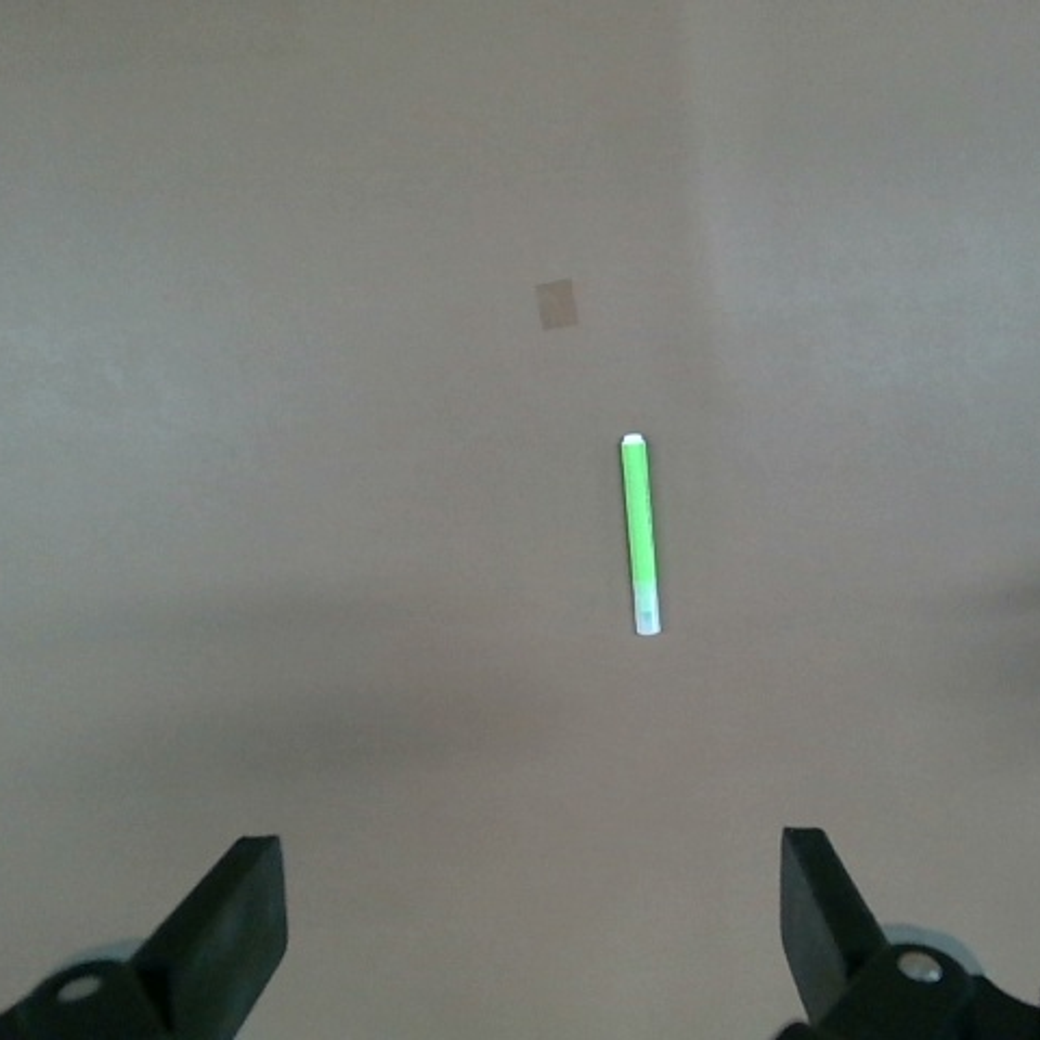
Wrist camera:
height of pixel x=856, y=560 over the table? 0 millimeters
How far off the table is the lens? 556 millimeters
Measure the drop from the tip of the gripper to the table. 400 millimeters
